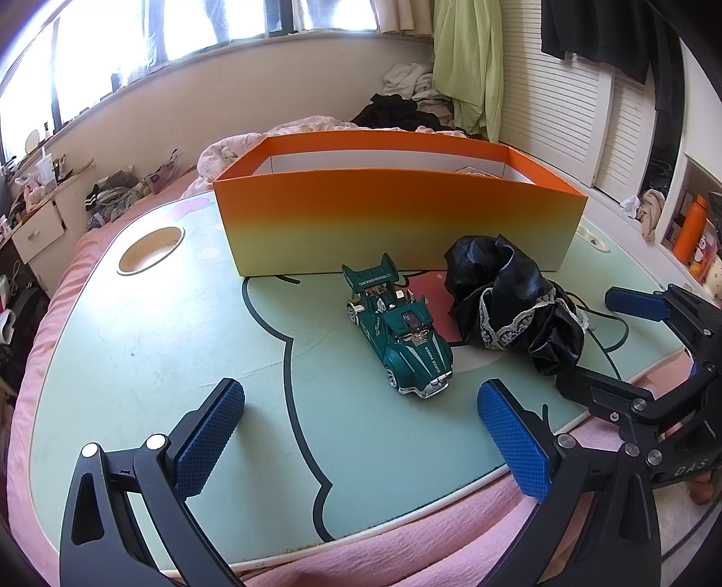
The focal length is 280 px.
is the point at 278,116 closer than 60cm to the camera
Return a boolean.
Answer: false
is the open orange-to-yellow cardboard box near 397,221 closer than 7.1cm to the camera
Return a boolean.
Answer: false
is the mint-green lap table near 135,342 closer than 8cm to the camera
Return a boolean.
Answer: false
is the dark green toy race car near 400,332 closer than 7cm to the camera
Return a boolean.
Answer: false
